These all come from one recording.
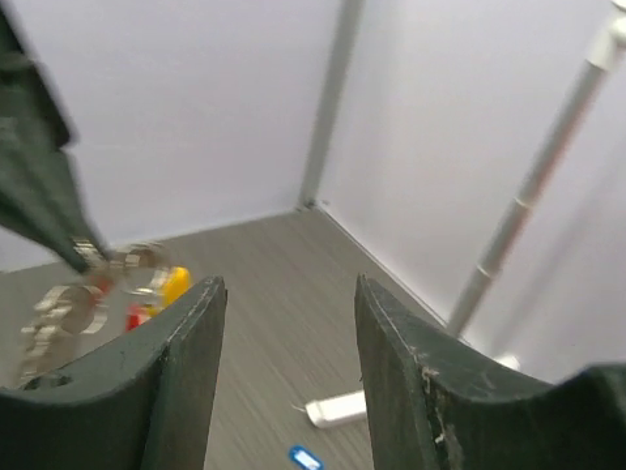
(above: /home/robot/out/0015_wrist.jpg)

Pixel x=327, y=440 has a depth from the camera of 0.678 m.
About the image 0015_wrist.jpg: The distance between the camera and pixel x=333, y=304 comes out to 0.896 m.
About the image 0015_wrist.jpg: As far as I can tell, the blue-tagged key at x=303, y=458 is 0.646 m from the camera.
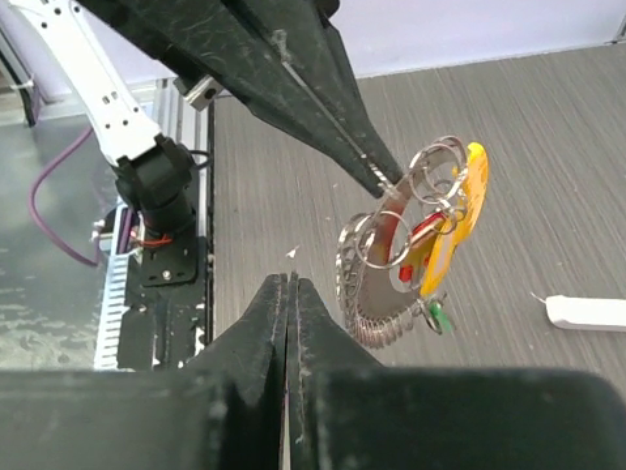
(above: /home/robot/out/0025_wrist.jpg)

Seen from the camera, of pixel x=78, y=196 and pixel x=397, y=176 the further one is pixel x=78, y=196.
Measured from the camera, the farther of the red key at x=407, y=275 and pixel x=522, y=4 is pixel x=522, y=4.
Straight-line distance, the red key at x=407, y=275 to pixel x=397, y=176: 0.045 m.
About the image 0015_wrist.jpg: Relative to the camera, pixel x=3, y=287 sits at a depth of 0.770 m.
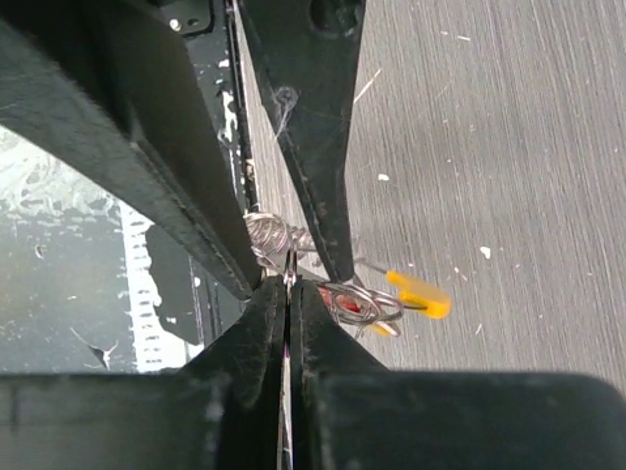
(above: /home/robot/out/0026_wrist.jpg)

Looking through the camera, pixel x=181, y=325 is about 0.476 m away.
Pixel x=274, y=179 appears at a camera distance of 0.467 m.
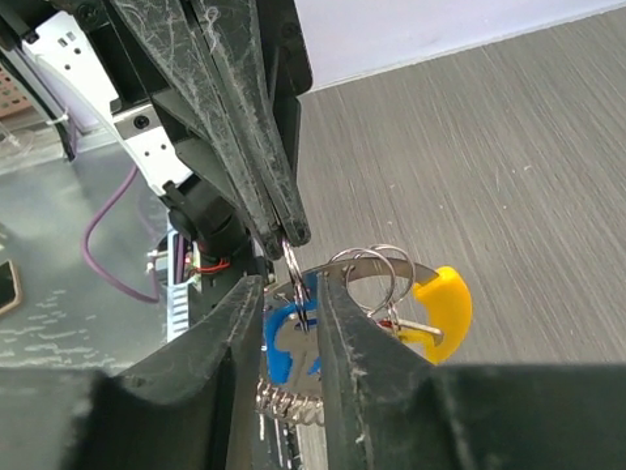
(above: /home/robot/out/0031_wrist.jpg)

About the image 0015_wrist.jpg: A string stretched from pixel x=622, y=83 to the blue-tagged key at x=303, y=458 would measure 0.609 m.
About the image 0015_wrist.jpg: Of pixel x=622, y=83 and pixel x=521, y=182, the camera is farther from pixel x=521, y=182.
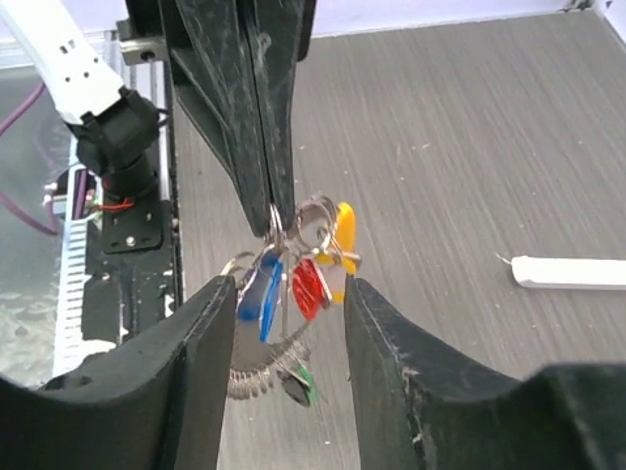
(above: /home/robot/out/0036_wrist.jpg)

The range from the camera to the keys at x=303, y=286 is 0.215 m.
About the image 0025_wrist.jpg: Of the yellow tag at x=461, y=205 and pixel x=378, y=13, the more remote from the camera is pixel x=378, y=13.
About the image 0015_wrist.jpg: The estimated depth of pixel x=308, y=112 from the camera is 1.058 m.
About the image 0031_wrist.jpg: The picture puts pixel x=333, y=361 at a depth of 0.086 m.
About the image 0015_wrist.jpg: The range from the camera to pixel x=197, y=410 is 0.109 m.
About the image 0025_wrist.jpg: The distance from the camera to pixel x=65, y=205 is 0.717 m.
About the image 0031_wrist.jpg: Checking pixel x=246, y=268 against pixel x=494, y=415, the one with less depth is pixel x=494, y=415.
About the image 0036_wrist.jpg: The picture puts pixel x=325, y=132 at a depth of 0.700 m.
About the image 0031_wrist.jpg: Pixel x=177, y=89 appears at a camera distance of 0.141 m.
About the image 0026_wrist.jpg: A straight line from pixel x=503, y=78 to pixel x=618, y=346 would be 0.238 m long.
